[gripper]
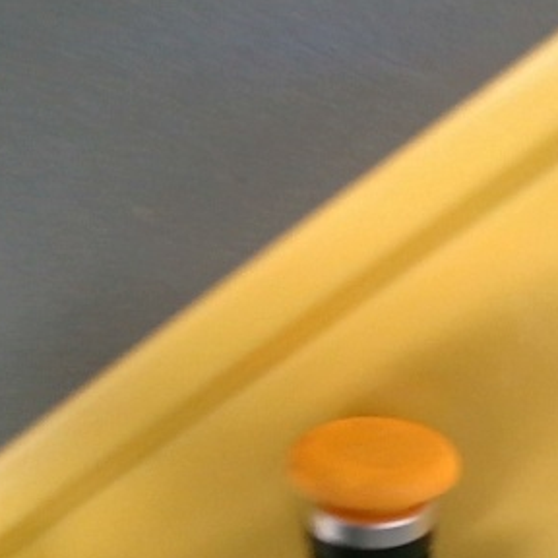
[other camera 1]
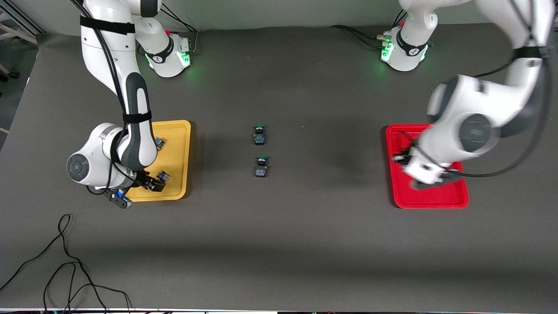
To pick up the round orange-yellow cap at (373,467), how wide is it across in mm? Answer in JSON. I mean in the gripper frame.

{"value_mm": 37}

